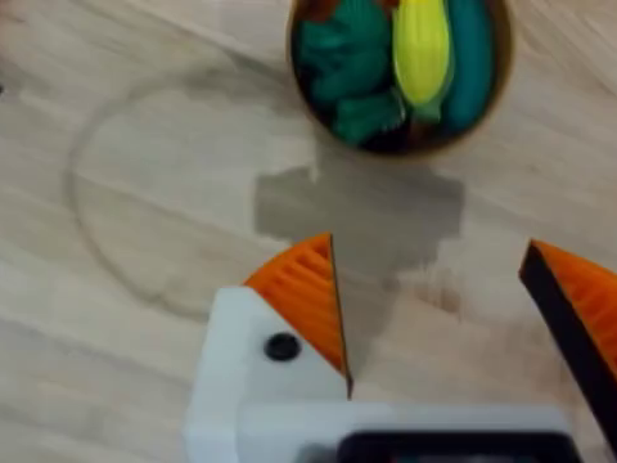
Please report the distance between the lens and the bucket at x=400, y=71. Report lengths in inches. 10.7
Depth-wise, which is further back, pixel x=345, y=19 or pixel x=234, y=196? pixel x=234, y=196
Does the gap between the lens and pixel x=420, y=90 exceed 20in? no
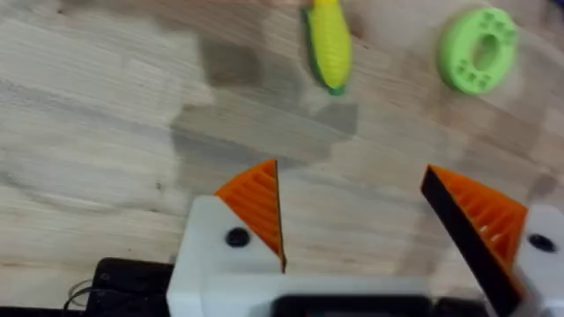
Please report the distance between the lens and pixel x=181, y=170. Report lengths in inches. 12.4
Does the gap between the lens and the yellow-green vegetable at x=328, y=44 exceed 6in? yes
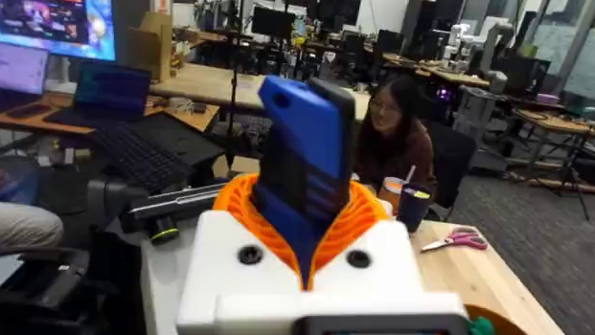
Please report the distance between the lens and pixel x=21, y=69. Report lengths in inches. 62.9
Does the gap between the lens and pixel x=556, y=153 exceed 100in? yes
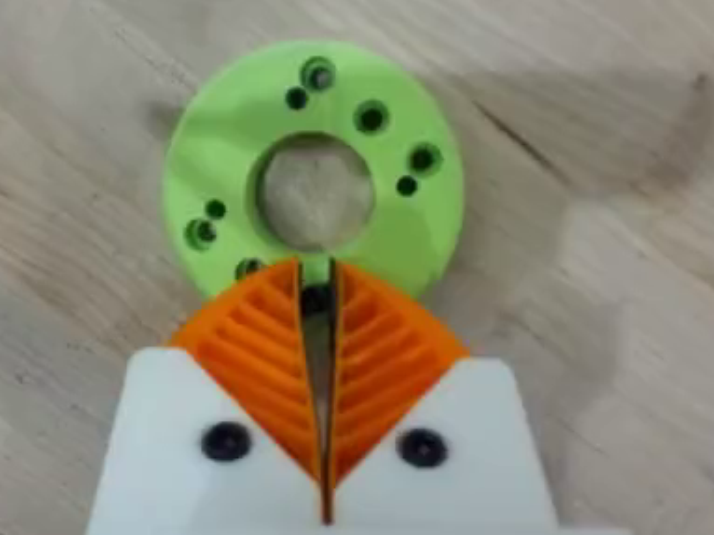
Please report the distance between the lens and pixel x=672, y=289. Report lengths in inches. 8.8
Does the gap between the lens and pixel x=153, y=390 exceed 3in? yes
